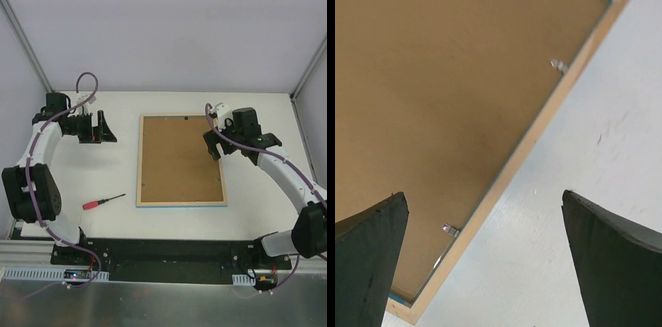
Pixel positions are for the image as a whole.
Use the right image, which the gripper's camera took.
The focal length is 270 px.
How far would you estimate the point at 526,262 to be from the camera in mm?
313

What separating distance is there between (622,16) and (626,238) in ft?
1.049

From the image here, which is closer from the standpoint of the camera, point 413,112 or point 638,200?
point 413,112

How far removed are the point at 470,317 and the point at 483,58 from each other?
0.973ft

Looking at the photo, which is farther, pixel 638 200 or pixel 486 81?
pixel 638 200

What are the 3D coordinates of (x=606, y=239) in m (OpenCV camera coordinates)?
(0.039, 0.027, 0.097)

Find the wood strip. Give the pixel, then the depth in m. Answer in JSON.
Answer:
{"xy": [521, 160], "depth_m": 0.300}

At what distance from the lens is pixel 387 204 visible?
0.120m

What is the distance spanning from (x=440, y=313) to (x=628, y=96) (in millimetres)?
337

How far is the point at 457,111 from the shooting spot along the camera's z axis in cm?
29.1

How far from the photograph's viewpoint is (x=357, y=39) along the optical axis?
0.272 meters

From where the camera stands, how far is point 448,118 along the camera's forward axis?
0.950 ft

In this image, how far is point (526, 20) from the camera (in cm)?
29.7

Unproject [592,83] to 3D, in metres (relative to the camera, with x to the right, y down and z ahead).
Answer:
(0.109, -0.093, 0.315)

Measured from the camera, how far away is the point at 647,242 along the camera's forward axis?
3.24 inches

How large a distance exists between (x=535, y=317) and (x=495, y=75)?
11.36 inches

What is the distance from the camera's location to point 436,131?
0.288 m
